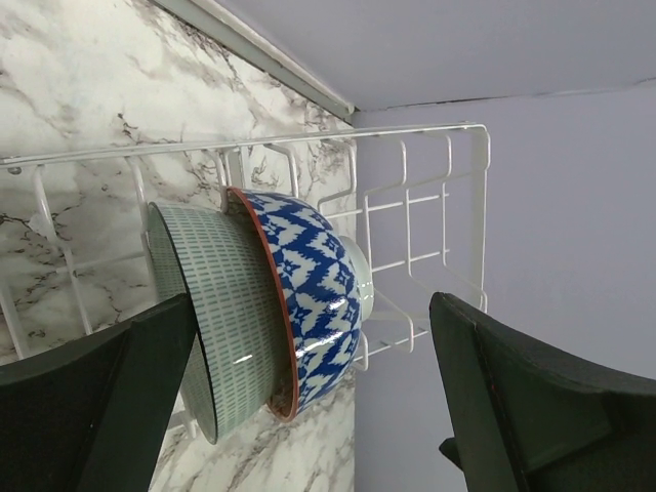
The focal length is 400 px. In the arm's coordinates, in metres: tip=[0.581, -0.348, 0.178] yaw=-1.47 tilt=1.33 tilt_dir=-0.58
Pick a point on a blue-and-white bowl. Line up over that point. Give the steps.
Blue-and-white bowl: pixel (313, 271)
Spot straight below the gripper: (299, 300)
Gap right in the image ≈ 0.008 m
Gap up in the image ≈ 0.010 m
Image right, in the arm's axes = (cos(yaw), sin(yaw)) = (cos(-1.47), sin(-1.47)) = (0.101, -0.995)
Image up, in the arm's axes = (-sin(yaw), cos(yaw)) = (0.995, 0.101)
Move = gap right × image right + gap up × image up = 0.008 × (0.101, -0.995) + 0.010 × (0.995, 0.101) = (0.011, -0.007) m
Goal = tip + move = (0.581, -0.348) + (0.011, -0.007) = (0.592, -0.355) m
Distance to move = √(0.011² + (-0.007)²) = 0.013 m
Lined up to begin with (within 0.02 m)? 0.013 < 0.02, so yes
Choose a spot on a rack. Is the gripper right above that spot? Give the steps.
Rack: pixel (229, 156)
Spot straight below the gripper: (299, 300)
Gap right in the image ≈ 0.156 m, after correcting for the viewing angle (in raw pixels, the point is left of the landing spot)
Gap up in the image ≈ 0.096 m
Image right, in the arm's axes = (cos(yaw), sin(yaw)) = (cos(-1.47), sin(-1.47)) = (0.101, -0.995)
Image up, in the arm's axes = (-sin(yaw), cos(yaw)) = (0.995, 0.101)
Move = gap right × image right + gap up × image up = 0.156 × (0.101, -0.995) + 0.096 × (0.995, 0.101) = (0.111, -0.146) m
Goal = tip + move = (0.581, -0.348) + (0.111, -0.146) = (0.692, -0.494) m
Distance to move = √(0.111² + (-0.146)²) = 0.183 m
Lined up (within 0.02 m)? 0.183 ≥ 0.02, so no
